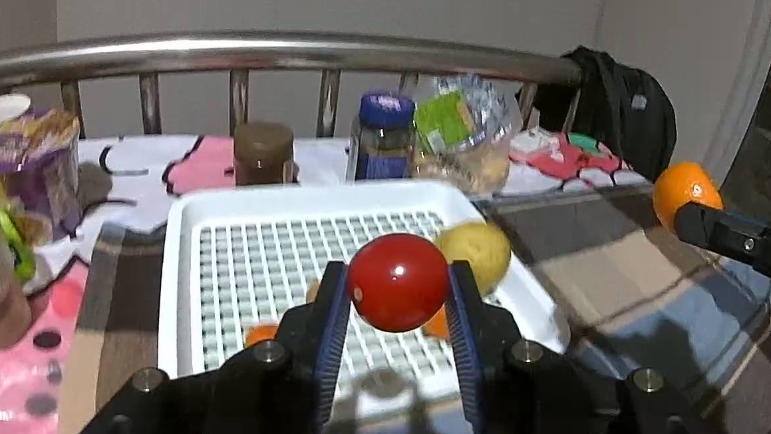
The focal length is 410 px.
**Seen from the camera, does reaching the red tomato at [400, 275] from its left put the hand between the brown-lidded jar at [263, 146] and the red tomato at [400, 275]?**
yes

**If the image were wrongly displayed as its mirror image, which way would one look from the red tomato at [400, 275] to find the brown-lidded jar, right or left?**
right

**Printing this photo line by line beginning at the top, would the brown-lidded jar start printing earlier than the red tomato at [400, 275]?**
yes

**Should the photographer's focus distance for the brown-lidded jar be set farther or nearer compared with that for the red tomato at [400, 275]?**
farther

